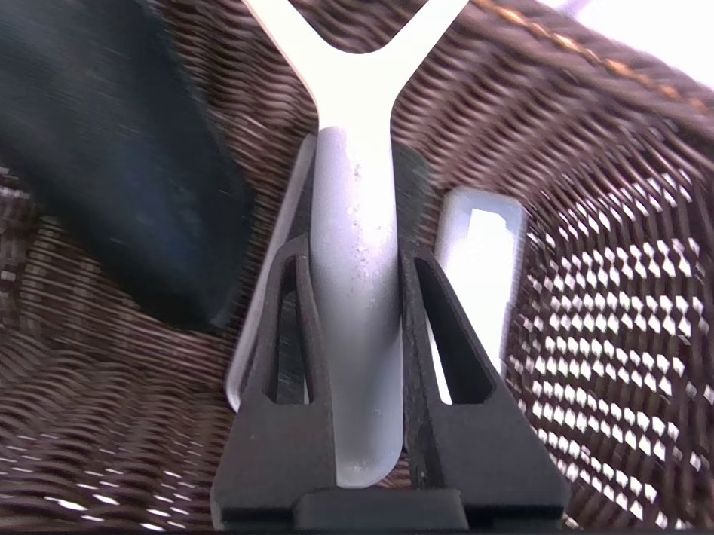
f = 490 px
Which object has the greater depth, point column 374, row 338 or point column 119, row 462?
Point column 119, row 462 is further away.

How far is the peeler at column 353, row 299 from me, looking through this camera?
The depth is 4 inches.

How far away does point column 552, row 260 sit from the point where this was shot?
Around 10 inches.

Report the depth value at point column 555, row 192.
Roughly 9 inches.

Range to point column 173, row 247?
Roughly 7 inches from the viewpoint.

What distance separates point column 347, row 328 from the camera?
Point column 347, row 328 sits about 4 inches away.

